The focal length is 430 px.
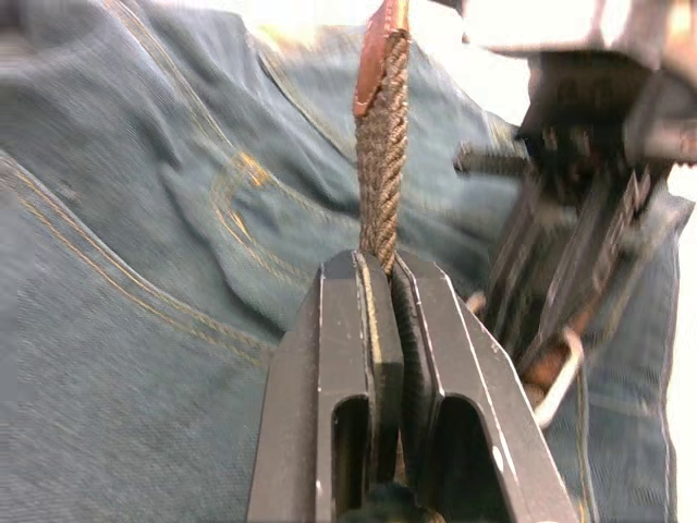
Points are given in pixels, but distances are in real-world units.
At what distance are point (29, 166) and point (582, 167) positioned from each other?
0.645 feet

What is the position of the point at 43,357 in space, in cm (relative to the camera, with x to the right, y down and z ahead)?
(-10.0, 3.2, 13.9)

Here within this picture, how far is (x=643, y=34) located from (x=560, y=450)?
0.141 metres

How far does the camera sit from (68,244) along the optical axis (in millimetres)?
159

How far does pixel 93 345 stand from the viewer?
14.6 centimetres

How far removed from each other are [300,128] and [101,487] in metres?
0.194

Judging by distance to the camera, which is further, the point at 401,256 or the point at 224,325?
the point at 224,325

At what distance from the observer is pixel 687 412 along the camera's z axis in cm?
18.8

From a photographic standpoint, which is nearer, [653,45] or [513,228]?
[653,45]

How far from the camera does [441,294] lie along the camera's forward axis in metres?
0.071

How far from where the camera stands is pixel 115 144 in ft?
0.573

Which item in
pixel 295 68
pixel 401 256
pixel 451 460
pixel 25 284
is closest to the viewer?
pixel 451 460

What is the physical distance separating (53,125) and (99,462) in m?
0.123

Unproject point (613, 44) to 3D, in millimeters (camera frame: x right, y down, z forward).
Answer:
(59, -48, 94)

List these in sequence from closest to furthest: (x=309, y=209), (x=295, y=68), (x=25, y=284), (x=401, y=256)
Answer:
(x=401, y=256) < (x=25, y=284) < (x=309, y=209) < (x=295, y=68)

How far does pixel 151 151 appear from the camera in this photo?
0.186 metres

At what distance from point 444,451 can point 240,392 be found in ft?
0.333

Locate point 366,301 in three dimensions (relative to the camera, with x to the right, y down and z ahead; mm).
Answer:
(3, 7, 70)

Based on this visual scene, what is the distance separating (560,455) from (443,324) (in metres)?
0.132

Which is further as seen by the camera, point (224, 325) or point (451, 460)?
point (224, 325)

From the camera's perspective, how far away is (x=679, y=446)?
0.176m

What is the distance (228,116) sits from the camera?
0.717ft

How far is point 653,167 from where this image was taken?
0.419 ft
